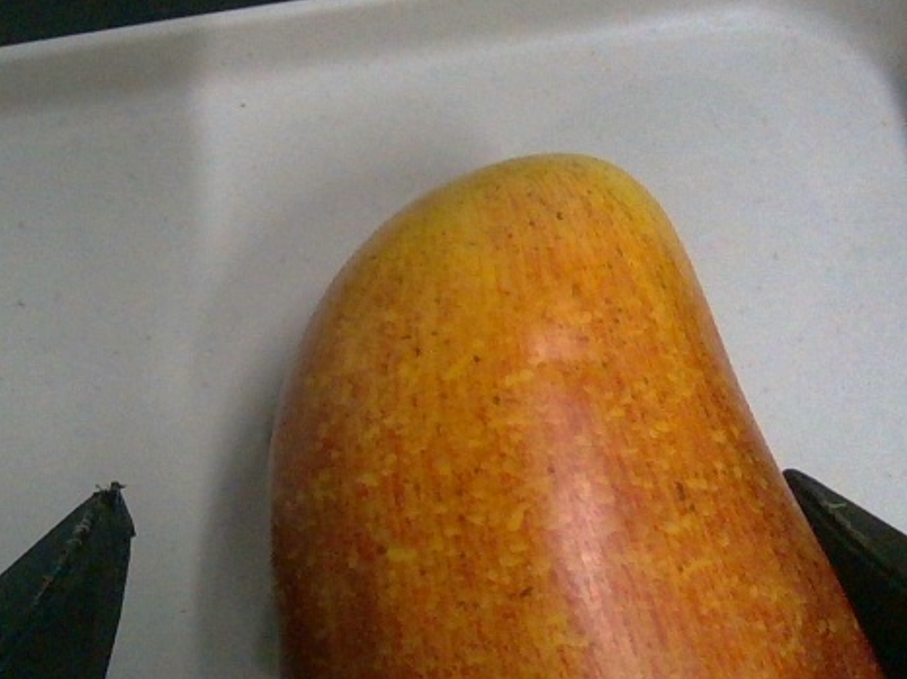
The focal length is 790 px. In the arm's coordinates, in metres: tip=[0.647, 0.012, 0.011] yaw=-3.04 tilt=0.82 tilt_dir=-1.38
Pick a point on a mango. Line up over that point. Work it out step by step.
Mango: at (551, 506)
Spot straight below the gripper: (444, 521)
Error right in the image ≈ 0.010 m
Error up in the image ≈ -0.001 m
Image right, in the arm's axes = (cos(yaw), sin(yaw)) = (cos(-3.04), sin(-3.04)) = (-0.995, -0.101)
Image up, in the arm's axes = (-sin(yaw), cos(yaw)) = (0.101, -0.995)
Move = error right × image right + error up × image up = 0.010 × (-0.995, -0.101) + (-0.001) × (0.101, -0.995) = (-0.010, 0.000) m
Goal = tip + move = (0.647, 0.012) + (-0.010, 0.000) = (0.637, 0.012) m
Length of the move = √((-0.010)² + 0.000²) = 0.010 m
Lined up before the move (within 0.02 m)? 0.010 < 0.02, so yes
